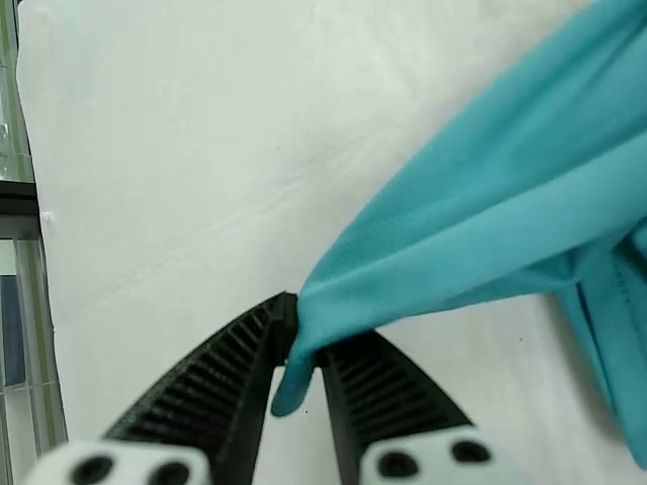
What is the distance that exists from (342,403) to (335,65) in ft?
0.563

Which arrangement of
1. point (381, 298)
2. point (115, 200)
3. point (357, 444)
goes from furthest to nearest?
point (115, 200), point (381, 298), point (357, 444)

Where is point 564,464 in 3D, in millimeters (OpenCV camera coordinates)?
(82, 75, 154)

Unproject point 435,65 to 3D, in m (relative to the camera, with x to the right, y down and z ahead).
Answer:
(0.045, -0.072, 0.186)

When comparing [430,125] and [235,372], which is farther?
[430,125]

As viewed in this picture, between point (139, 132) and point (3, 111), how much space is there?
305 mm

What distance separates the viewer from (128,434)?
0.266ft

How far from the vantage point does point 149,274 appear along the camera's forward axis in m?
0.318

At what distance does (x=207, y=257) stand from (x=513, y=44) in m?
0.196

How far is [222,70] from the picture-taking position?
27.0 cm

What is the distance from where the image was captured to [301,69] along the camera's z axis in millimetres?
232

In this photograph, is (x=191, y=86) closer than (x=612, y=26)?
No

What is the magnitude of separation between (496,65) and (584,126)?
4.7 centimetres

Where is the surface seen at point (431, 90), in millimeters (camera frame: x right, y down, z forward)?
(44, -62, 186)

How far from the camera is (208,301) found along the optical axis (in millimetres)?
277

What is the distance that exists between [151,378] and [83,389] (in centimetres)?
10.8

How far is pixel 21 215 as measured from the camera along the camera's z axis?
0.444 m

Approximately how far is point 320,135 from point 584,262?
131 millimetres

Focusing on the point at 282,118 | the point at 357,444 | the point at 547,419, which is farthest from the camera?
the point at 282,118

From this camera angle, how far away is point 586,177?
0.125m

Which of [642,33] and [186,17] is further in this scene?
[186,17]

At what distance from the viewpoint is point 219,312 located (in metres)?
0.270

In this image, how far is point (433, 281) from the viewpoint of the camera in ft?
0.401
